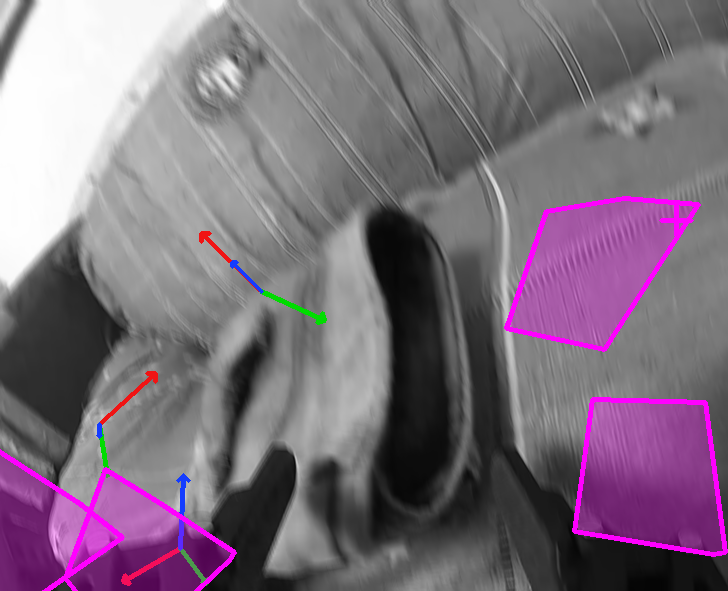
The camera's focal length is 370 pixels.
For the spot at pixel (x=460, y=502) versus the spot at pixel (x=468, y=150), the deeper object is the spot at pixel (x=468, y=150).
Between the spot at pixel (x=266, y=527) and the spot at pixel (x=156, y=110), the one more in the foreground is the spot at pixel (x=266, y=527).
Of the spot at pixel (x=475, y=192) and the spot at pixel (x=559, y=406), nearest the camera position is the spot at pixel (x=559, y=406).
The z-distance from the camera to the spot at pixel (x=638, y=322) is 12.6 centimeters.
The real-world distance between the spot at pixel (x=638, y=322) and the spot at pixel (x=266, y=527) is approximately 16.0 centimeters.
